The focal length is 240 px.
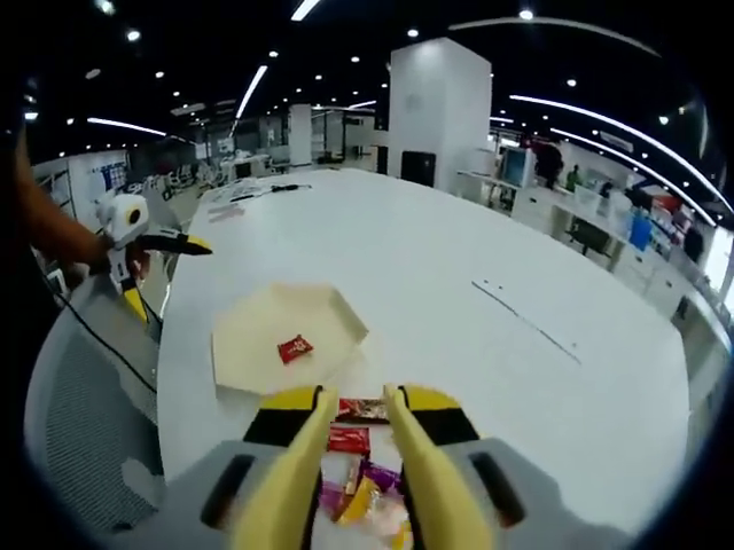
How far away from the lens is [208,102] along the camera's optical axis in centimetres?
379.2

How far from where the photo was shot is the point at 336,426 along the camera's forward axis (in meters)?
0.21

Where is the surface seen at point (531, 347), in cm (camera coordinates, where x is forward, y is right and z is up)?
(30.0, 26.7, -10.4)

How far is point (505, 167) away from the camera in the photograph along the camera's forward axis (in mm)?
1956

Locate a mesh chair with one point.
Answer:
(80, 413)

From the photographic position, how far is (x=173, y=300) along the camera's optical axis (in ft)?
1.23

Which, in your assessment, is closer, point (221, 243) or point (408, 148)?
point (221, 243)

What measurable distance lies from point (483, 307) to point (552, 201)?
6.756 feet

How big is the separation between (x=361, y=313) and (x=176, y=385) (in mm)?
302

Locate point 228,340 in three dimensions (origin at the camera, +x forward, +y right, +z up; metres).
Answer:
(0.298, -0.188, -0.084)

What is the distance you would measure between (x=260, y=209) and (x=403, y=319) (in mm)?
752

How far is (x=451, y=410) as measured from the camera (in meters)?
0.08

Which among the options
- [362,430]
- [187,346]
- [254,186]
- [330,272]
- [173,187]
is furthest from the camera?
[173,187]

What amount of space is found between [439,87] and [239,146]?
5.47 meters

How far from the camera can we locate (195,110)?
388.0 centimetres

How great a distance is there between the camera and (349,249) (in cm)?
55.9

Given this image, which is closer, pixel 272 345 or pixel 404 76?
pixel 272 345

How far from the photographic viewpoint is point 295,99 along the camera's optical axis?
5.04 metres

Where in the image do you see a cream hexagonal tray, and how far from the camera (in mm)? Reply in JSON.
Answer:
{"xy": [247, 344], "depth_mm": 303}
